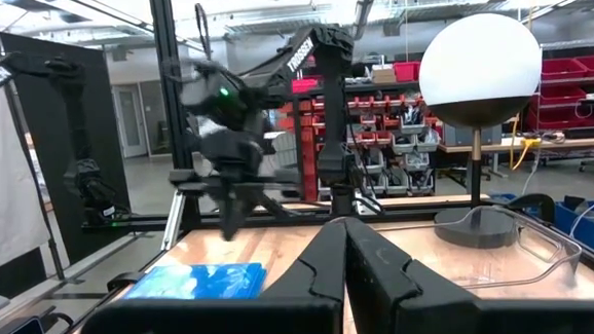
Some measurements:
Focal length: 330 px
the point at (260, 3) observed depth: 4.553m
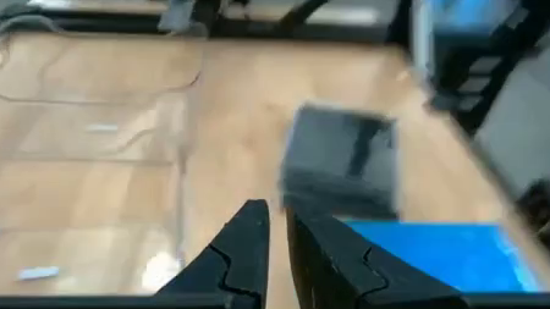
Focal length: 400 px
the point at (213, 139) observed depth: 0.491m
